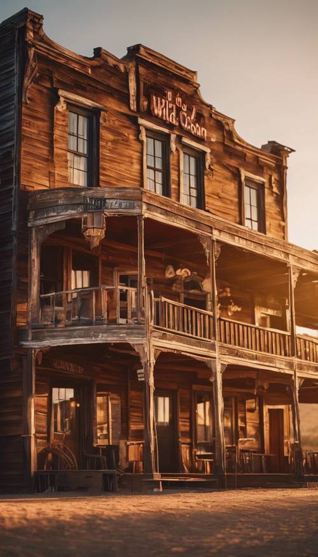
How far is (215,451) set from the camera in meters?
23.2

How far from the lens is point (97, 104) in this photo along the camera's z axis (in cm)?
2494

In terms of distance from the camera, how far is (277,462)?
1204 inches

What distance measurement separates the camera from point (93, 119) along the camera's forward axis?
82.0 ft

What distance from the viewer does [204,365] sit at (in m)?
26.4

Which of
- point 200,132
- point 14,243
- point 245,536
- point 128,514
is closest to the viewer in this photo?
point 245,536

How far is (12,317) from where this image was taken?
72.3 ft

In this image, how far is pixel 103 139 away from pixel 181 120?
133 inches

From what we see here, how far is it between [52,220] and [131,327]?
3133 millimetres

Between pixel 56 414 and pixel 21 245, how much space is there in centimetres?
438

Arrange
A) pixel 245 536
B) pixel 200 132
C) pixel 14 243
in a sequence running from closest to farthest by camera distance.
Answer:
1. pixel 245 536
2. pixel 14 243
3. pixel 200 132

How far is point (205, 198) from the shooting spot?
91.4 ft

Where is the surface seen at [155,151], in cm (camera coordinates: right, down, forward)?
(-10, -363, 2678)

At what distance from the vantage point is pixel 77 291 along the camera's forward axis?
21469mm

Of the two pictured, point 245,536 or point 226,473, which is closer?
point 245,536

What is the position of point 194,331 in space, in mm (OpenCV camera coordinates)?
(882, 1335, 23344)

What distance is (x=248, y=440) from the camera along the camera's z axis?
29.3 metres

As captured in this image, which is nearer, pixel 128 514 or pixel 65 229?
pixel 128 514

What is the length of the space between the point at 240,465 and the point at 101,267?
7699 millimetres

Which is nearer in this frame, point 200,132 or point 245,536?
point 245,536

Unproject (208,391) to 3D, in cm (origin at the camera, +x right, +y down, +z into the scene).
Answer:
(150, 340, 2803)

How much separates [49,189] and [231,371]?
8.20m

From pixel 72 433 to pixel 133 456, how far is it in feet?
6.37
